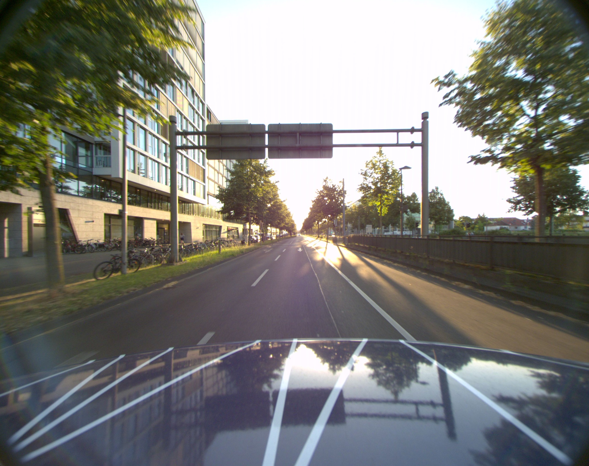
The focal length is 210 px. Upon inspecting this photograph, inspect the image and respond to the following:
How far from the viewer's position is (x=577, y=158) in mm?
4156

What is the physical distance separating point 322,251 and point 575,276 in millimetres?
14169

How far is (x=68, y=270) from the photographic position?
10.6 metres

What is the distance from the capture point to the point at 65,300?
5096mm

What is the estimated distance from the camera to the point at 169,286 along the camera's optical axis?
23.1 feet

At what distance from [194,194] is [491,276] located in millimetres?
36347

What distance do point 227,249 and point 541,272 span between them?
62.1ft

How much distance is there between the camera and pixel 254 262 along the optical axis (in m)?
12.7

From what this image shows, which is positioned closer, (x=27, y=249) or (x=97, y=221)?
(x=27, y=249)

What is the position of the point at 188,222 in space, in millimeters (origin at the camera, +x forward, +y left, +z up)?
(36225, 18691, 2169)

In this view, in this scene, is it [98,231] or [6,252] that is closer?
[6,252]

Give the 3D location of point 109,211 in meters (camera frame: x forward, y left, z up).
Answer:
(20.60, 18.53, 2.40)

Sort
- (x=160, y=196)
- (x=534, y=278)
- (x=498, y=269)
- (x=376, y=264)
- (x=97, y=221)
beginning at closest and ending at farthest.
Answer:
(x=534, y=278)
(x=498, y=269)
(x=376, y=264)
(x=97, y=221)
(x=160, y=196)

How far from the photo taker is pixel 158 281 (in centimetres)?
715

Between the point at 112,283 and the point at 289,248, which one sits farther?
the point at 289,248

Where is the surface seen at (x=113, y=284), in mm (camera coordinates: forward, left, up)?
(6566, 5798, -1573)

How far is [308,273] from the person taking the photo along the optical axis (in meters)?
8.70

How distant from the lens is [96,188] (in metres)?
19.6

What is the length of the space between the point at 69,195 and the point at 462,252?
26.8 metres

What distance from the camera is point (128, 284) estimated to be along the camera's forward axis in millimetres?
6620

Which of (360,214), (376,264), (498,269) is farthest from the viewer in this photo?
(360,214)

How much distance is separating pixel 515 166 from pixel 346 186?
28.7m

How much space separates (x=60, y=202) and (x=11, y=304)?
654 inches
